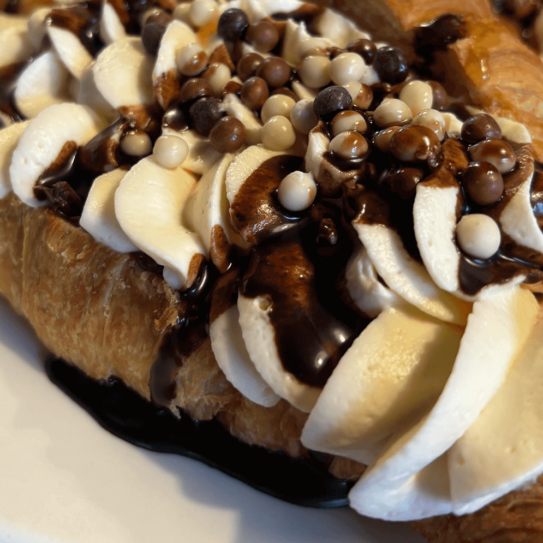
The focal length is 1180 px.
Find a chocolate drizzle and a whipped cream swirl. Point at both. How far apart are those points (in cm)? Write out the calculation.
Chocolate drizzle: at (201, 441), depth ~ 19.1 cm
Whipped cream swirl: at (317, 227), depth ~ 18.4 cm
Offset across the image ~ 4.0 cm
Depth offset = 19.1 - 18.4 = 0.7 cm
Distance = sqrt(offset across the image**2 + depth offset**2) = sqrt(4.0**2 + 0.7**2) = 4.1 cm
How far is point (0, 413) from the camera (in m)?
0.19
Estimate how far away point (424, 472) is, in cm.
17.1
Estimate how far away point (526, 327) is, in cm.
17.5
